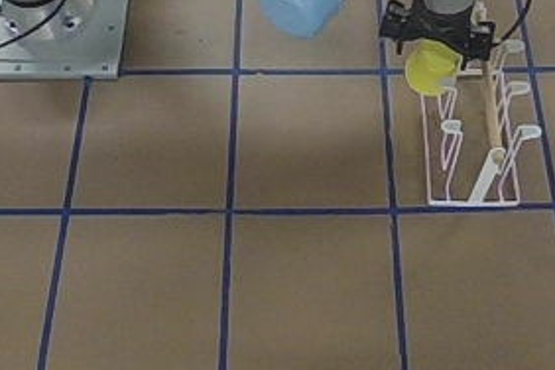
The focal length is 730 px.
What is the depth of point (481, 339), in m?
0.970
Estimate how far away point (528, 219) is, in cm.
105.3
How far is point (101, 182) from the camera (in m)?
1.087
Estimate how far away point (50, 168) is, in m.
1.097
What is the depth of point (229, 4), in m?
1.249
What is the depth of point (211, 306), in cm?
99.5
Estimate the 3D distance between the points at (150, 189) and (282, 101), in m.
0.245
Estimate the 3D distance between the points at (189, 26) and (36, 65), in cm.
25.6
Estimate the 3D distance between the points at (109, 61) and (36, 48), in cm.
12.2
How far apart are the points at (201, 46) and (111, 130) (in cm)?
20.5
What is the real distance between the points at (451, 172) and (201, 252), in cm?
38.9
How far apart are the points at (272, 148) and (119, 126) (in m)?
0.243
